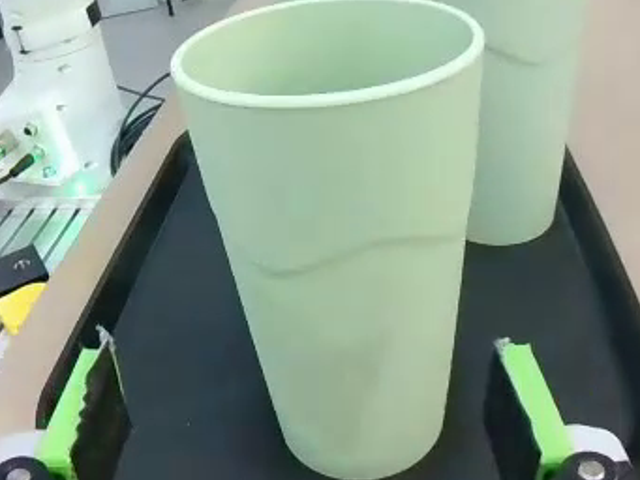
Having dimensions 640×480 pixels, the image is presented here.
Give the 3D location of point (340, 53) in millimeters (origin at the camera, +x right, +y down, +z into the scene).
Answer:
(7, -62, 220)

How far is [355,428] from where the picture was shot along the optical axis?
22.6 centimetres

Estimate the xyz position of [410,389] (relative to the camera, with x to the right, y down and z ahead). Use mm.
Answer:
(29, 49, 219)

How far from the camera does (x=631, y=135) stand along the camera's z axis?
44.2 centimetres

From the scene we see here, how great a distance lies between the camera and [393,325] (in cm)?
19.5

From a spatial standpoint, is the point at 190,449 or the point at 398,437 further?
the point at 190,449

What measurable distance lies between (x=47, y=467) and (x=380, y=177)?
98 millimetres

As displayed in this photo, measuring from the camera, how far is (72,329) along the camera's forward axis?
0.332 metres

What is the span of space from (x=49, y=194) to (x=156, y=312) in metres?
0.458

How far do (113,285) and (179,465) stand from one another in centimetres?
12.1

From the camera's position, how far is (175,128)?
0.515m

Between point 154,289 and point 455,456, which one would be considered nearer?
point 455,456

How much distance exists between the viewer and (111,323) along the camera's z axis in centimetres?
33.0

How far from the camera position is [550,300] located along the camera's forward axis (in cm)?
31.3

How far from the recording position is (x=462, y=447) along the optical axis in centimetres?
25.2

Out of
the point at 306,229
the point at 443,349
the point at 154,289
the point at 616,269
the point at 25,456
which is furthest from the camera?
the point at 154,289

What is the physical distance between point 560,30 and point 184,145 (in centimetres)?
27.5

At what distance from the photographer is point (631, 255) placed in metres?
0.338

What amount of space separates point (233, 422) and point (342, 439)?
6.1cm

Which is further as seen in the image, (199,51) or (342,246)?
(199,51)

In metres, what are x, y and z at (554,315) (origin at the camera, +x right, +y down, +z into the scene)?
(0.109, 0.037, 0.304)

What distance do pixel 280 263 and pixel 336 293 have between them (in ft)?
0.057

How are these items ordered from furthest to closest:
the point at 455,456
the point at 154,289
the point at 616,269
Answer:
the point at 154,289 → the point at 616,269 → the point at 455,456
